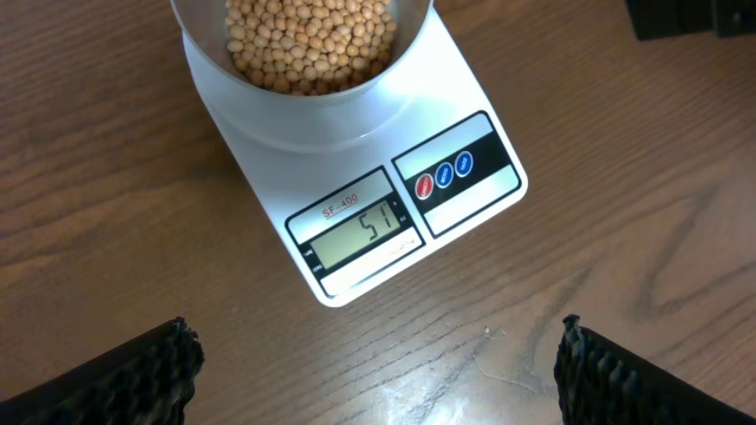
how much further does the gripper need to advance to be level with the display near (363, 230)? around 131 millimeters
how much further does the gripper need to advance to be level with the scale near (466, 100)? around 173 millimeters
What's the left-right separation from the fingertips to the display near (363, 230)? left 10 millimeters
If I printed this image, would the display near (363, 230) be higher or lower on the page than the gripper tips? higher
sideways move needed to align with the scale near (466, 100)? right 53 millimeters
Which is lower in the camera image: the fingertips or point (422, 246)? the fingertips
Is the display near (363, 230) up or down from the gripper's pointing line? down
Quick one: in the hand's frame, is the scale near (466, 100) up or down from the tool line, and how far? up 30 millimeters
